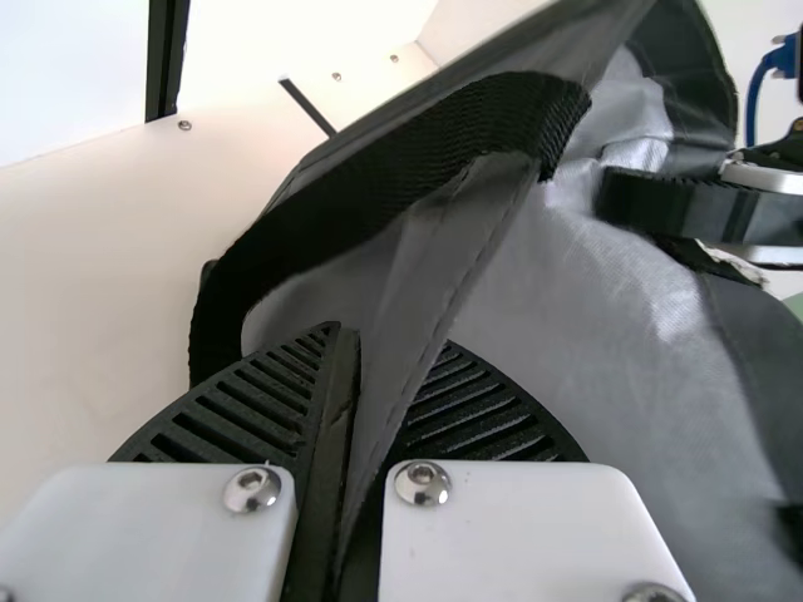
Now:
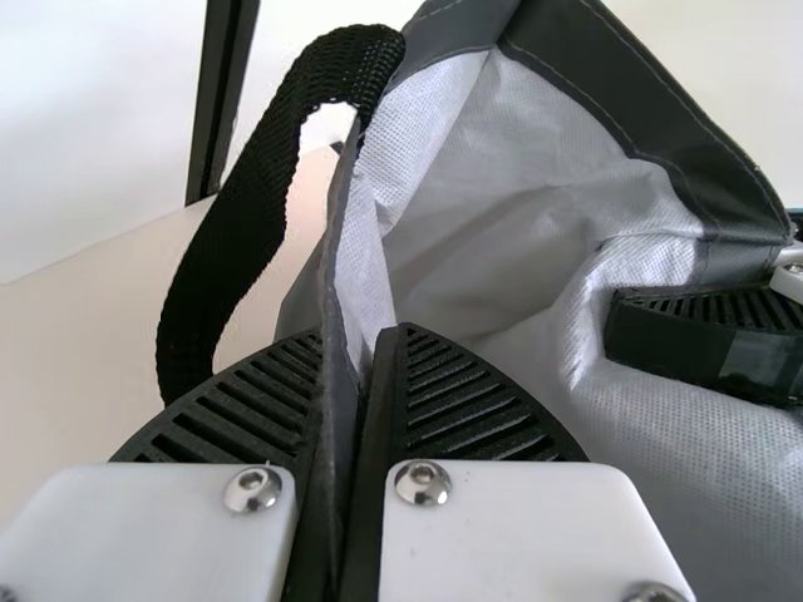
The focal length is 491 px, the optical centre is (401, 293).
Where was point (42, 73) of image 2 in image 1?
out of view
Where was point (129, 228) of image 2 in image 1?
[98, 132]
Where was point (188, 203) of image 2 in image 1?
[148, 120]
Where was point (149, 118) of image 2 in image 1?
[111, 28]
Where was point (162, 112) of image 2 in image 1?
[121, 24]
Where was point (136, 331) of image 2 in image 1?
[103, 213]
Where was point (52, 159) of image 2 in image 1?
[29, 54]
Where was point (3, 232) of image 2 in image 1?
out of view
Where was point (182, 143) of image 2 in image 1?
[141, 56]
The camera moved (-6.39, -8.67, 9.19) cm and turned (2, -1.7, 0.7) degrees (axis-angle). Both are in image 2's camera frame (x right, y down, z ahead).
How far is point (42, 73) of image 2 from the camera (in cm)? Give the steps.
In image 1: out of view, so can't triangulate
Estimated depth ≈ 25.5 cm
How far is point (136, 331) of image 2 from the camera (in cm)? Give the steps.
In image 1: (103, 213)
Lens distortion: small
Corrected for the turn = (103, 213) rotated by (-2, 1.7, -0.7) degrees = (123, 235)
Shift in y = 235 − 331 = -96 px
Pixels from centre = 235 − 293 = -58 px
Depth = (focal length × move down − pixels from centre × move ahead) / shift = (491 × (-8.67) − (-58) × 9.19) / (-96) = (-4256.97 − (-533.02)) / (-96) = -3723.95 / (-96) = 38.8 cm
